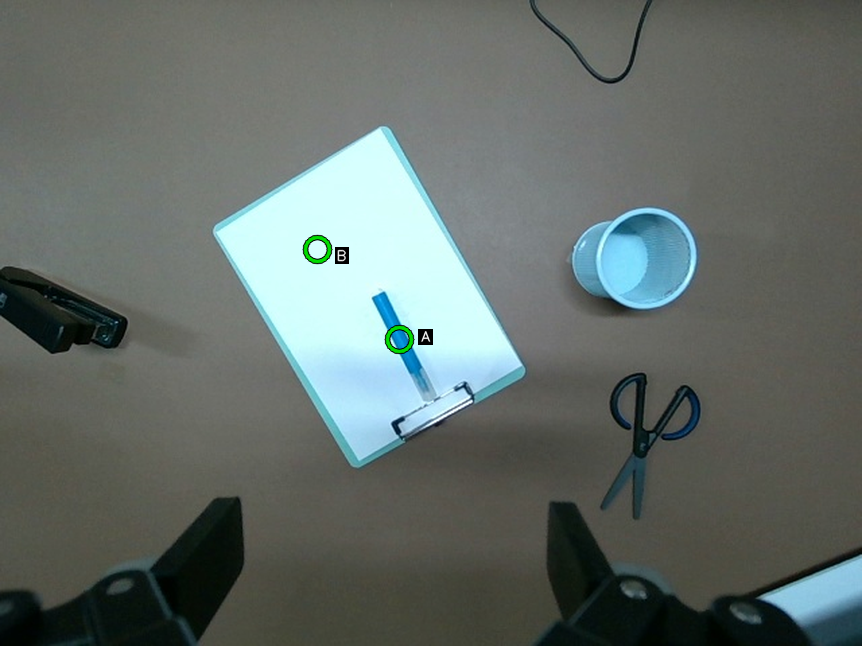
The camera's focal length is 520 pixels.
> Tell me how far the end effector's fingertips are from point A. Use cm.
40 centimetres
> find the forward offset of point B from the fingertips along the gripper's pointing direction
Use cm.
42 centimetres
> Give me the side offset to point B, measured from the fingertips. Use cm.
11 centimetres left
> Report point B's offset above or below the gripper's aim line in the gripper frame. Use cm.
9 centimetres up
